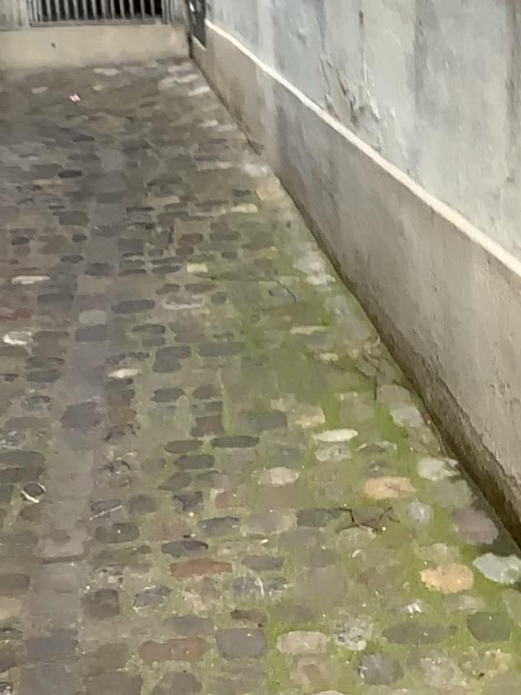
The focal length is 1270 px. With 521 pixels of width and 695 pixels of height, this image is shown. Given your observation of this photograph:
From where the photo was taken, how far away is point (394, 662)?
6.97ft

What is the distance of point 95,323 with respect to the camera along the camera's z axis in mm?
3372

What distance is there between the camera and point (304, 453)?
107 inches

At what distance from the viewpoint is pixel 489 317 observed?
2411 millimetres

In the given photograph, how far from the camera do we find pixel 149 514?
2557 mm

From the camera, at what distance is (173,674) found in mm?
2131

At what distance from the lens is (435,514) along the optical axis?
2513mm

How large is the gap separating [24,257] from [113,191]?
61 cm

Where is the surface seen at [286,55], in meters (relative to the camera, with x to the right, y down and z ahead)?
(0.08, -0.91, 3.92)

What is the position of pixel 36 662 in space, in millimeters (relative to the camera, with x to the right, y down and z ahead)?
(-374, 523, 2174)

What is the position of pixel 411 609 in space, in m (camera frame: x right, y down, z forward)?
(0.26, 0.45, 2.25)

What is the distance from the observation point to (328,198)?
3.59m

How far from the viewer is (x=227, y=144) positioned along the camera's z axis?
15.6ft
